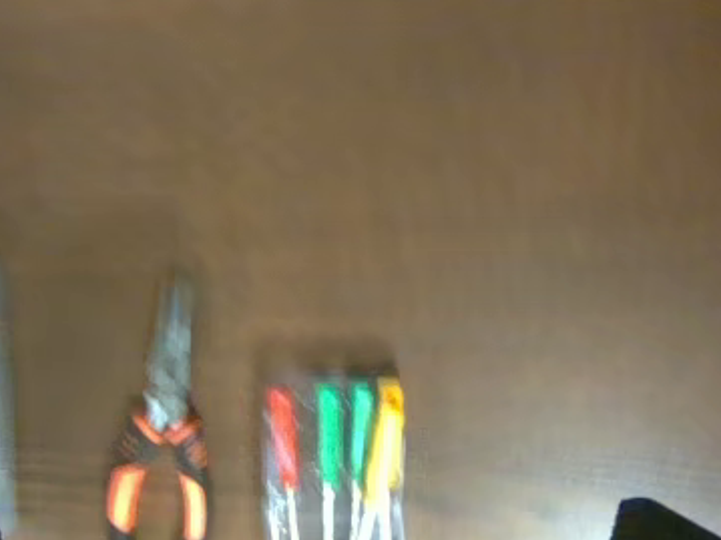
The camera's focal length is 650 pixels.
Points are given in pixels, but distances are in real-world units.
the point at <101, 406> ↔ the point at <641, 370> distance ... 289 mm
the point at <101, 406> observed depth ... 354 mm
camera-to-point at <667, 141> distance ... 337 mm
